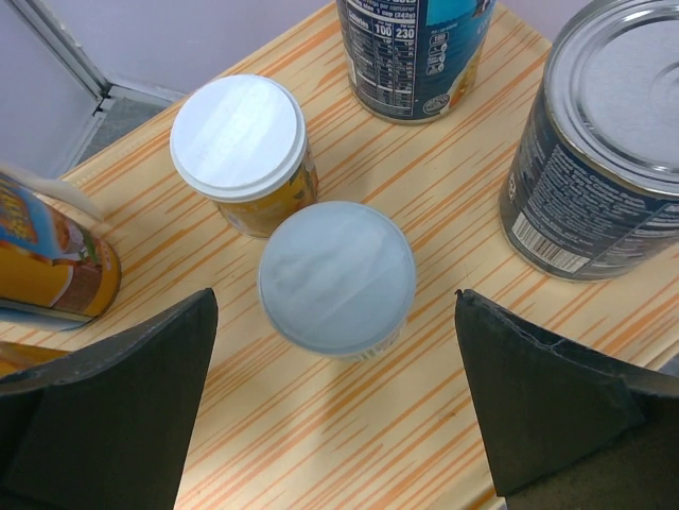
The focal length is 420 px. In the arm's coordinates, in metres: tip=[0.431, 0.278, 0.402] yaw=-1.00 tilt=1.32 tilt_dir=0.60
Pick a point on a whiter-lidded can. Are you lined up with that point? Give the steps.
Whiter-lidded can: at (337, 265)
Spot straight below the gripper: (340, 320)
Error right in the picture ≈ -0.002 m
Error up in the picture ≈ 0.024 m
Picture right, in the arm's axes = (cos(yaw), sin(yaw)) = (cos(-1.00), sin(-1.00)) = (0.540, -0.841)
Picture up, in the arm's axes = (-sin(yaw), cos(yaw)) = (0.841, 0.540)
Move = error right × picture right + error up × picture up = -0.002 × (0.540, -0.841) + 0.024 × (0.841, 0.540) = (0.019, 0.015) m
Goal = tip + move = (0.431, 0.278) + (0.019, 0.015) = (0.450, 0.293) m
Distance to move = √(0.019² + 0.015²) = 0.024 m
Lined up (within 0.02 m)? 0.024 ≥ 0.02, so no
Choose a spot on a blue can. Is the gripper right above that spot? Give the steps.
Blue can: at (414, 50)
Spot straight below the gripper: (340, 320)
Error right in the picture ≈ 0.039 m
Error up in the picture ≈ 0.132 m
Picture right, in the arm's axes = (cos(yaw), sin(yaw)) = (cos(-1.00), sin(-1.00)) = (0.540, -0.841)
Picture up, in the arm's axes = (-sin(yaw), cos(yaw)) = (0.841, 0.540)
Move = error right × picture right + error up × picture up = 0.039 × (0.540, -0.841) + 0.132 × (0.841, 0.540) = (0.132, 0.038) m
Goal = tip + move = (0.431, 0.278) + (0.132, 0.038) = (0.563, 0.316) m
Distance to move = √(0.132² + 0.038²) = 0.137 m
Lined up (within 0.02 m)? 0.137 ≥ 0.02, so no
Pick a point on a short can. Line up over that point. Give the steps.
Short can: at (239, 142)
Spot straight below the gripper: (340, 320)
Error right in the picture ≈ -0.047 m
Error up in the picture ≈ 0.082 m
Picture right, in the arm's axes = (cos(yaw), sin(yaw)) = (cos(-1.00), sin(-1.00)) = (0.540, -0.841)
Picture up, in the arm's axes = (-sin(yaw), cos(yaw)) = (0.841, 0.540)
Move = error right × picture right + error up × picture up = -0.047 × (0.540, -0.841) + 0.082 × (0.841, 0.540) = (0.044, 0.084) m
Goal = tip + move = (0.431, 0.278) + (0.044, 0.084) = (0.475, 0.362) m
Distance to move = √(0.044² + 0.084²) = 0.095 m
Lined up to begin with (within 0.02 m)? 0.095 ≥ 0.02, so no
